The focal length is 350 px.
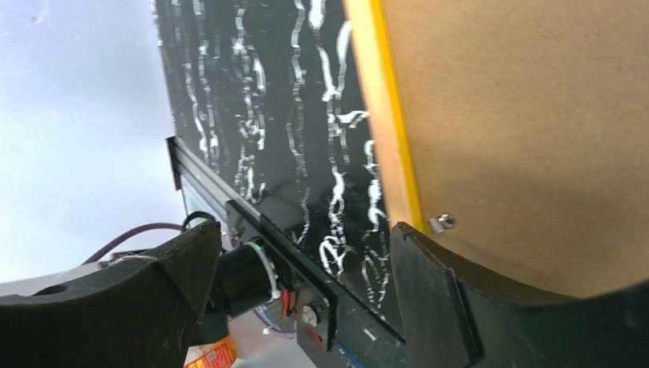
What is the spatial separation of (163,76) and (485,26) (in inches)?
19.01

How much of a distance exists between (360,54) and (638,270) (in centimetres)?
13.3

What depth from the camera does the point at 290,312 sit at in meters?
0.351

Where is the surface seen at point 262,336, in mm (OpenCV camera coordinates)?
(-84, 206, 467)

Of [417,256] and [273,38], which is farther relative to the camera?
[273,38]

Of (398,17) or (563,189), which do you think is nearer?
(563,189)

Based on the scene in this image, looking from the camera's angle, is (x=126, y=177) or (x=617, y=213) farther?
(x=126, y=177)

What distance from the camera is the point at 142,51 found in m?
0.474

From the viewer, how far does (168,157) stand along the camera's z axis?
0.558m

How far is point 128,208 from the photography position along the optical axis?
0.550 meters

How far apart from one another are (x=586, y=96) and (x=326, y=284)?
0.230 m

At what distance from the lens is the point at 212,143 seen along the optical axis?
410 millimetres

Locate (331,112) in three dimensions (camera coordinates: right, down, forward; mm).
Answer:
(4, -44, 219)

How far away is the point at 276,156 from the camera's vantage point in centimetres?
29.2

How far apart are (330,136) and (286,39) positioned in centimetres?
7.3

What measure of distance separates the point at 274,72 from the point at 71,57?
1.098ft

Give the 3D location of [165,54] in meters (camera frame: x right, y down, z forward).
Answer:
(-0.211, -0.172, 0.459)

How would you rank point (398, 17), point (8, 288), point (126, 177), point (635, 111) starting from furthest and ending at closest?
point (126, 177), point (8, 288), point (398, 17), point (635, 111)

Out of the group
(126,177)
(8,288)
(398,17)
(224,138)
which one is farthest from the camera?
(126,177)

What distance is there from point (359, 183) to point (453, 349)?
14.1 cm

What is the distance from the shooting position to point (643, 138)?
98 mm

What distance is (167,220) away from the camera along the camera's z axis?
0.604 m

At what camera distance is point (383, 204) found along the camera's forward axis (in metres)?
0.203
